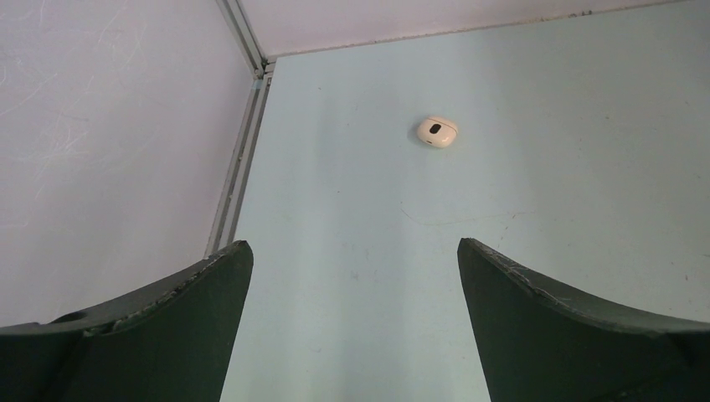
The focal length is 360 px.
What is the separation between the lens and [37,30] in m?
0.320

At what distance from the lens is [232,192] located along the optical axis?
23.21 inches

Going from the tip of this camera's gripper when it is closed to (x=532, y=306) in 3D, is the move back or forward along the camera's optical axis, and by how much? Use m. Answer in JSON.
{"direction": "back", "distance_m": 0.065}

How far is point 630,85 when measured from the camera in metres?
0.524

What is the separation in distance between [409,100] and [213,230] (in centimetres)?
37.1

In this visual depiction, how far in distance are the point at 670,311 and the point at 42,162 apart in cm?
61.1

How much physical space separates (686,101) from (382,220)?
17.78 inches

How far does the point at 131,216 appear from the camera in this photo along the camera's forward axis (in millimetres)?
411

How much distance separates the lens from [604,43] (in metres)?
0.579

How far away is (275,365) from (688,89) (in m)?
0.658

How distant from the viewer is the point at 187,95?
526mm

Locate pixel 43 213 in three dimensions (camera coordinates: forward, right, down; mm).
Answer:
(316, -278, 11)

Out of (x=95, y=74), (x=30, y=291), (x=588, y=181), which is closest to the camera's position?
(x=30, y=291)

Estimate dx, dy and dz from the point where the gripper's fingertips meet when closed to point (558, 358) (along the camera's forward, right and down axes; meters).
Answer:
(-0.076, 0.043, 0.013)

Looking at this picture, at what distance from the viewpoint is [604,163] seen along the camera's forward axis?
0.460 metres

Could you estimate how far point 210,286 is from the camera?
0.360 feet

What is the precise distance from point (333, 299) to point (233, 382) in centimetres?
14.0

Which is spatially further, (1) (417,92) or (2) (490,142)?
(1) (417,92)

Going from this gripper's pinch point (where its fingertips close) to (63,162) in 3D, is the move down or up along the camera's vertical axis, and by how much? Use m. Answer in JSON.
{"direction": "up", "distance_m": 0.056}

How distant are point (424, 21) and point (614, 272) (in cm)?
52.2

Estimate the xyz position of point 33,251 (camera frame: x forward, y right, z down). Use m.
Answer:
(0.306, -0.278, 0.043)

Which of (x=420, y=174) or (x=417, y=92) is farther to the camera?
(x=417, y=92)

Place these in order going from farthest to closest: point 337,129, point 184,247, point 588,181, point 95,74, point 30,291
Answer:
point 337,129 → point 184,247 → point 588,181 → point 95,74 → point 30,291

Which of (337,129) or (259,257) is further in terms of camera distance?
(337,129)

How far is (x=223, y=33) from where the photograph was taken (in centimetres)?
63.7

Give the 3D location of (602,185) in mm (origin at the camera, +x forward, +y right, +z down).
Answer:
(444, 304, -20)

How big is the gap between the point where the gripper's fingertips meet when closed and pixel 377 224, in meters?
0.319
